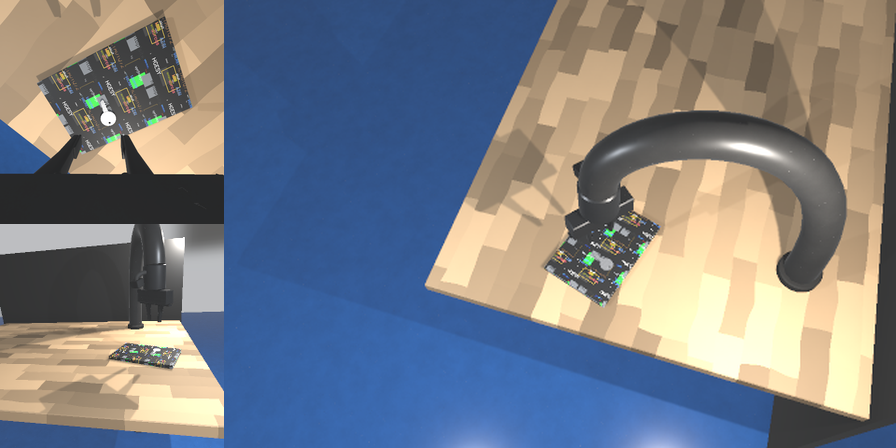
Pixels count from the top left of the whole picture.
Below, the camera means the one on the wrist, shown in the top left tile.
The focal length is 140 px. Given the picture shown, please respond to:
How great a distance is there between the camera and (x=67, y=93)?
0.237 metres

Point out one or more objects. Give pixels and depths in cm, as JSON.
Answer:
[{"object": "key", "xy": [107, 115], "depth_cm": 24.7}, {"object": "book", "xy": [123, 83], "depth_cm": 23.4}]

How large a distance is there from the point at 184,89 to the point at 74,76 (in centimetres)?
18.9

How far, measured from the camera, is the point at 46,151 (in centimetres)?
28.4

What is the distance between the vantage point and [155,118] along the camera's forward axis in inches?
9.98

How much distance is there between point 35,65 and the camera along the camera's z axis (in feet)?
0.766

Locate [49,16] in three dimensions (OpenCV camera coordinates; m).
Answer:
(-0.096, -0.148, 0.212)

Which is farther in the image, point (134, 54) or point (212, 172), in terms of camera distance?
point (212, 172)

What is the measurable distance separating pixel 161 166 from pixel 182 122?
0.108 m

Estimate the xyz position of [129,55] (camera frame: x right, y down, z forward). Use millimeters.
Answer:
(28, -91, 220)

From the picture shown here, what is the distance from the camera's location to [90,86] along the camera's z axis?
234mm

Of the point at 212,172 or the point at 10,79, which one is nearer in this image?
the point at 10,79

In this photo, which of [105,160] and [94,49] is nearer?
[94,49]

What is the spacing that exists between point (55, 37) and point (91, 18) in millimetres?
64

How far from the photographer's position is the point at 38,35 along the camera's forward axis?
220 millimetres

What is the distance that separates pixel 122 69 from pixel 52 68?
121 millimetres

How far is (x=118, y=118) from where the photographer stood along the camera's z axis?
0.253m

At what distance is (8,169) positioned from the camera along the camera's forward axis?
1.120m
